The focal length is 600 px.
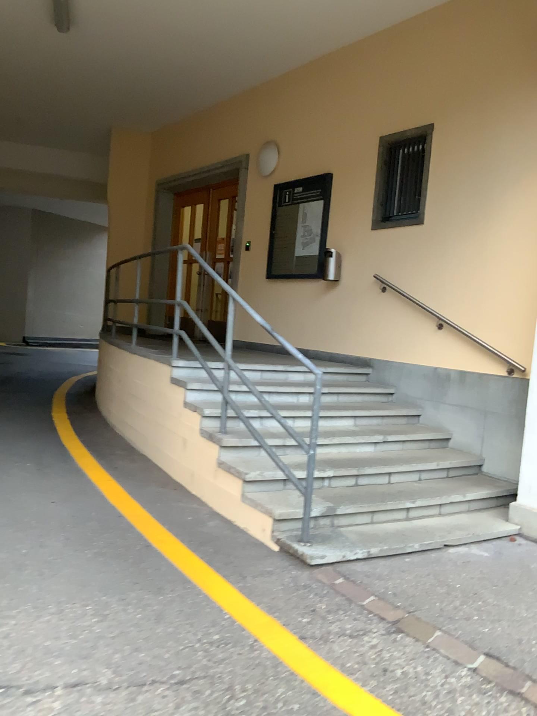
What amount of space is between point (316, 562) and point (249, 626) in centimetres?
74

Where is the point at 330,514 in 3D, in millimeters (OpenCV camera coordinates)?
(389, 1022, 3699)

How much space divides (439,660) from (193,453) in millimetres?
2200

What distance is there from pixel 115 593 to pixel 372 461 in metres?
2.29

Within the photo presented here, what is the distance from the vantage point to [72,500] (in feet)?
12.7

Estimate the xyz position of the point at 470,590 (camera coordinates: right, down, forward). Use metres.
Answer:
(1.06, 1.26, 3.11)

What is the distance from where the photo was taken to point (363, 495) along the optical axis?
4000 millimetres

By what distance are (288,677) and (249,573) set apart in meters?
0.83

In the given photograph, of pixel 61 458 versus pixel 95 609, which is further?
pixel 61 458

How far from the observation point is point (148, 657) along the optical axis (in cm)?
230

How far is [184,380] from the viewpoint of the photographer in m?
4.83

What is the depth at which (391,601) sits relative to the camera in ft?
9.57

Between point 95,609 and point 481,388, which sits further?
point 481,388

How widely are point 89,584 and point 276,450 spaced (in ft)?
5.22

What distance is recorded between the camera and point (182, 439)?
4.33m

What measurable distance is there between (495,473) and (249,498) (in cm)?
214

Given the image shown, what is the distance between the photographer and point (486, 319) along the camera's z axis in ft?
15.3

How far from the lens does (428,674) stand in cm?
239

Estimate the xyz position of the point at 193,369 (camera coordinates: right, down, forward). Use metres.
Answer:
(-0.61, 0.16, 4.87)

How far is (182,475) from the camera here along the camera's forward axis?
14.1 ft
